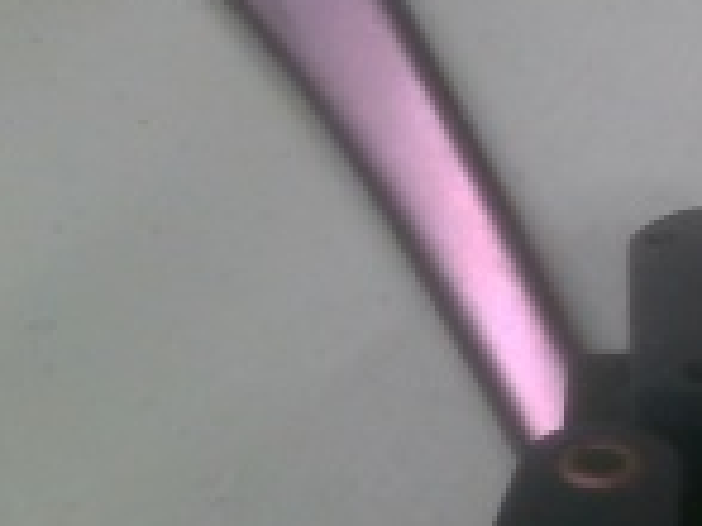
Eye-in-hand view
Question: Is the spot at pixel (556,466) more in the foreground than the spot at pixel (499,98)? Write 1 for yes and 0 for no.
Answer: 1

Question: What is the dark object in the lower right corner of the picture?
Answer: Part of the gripper

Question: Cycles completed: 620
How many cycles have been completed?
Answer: A total of 620 cycles have been completed.

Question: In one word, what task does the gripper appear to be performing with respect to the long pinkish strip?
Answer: Grasping

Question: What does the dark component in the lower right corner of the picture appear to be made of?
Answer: It appears to be made of black plastic or dark-coated metal.

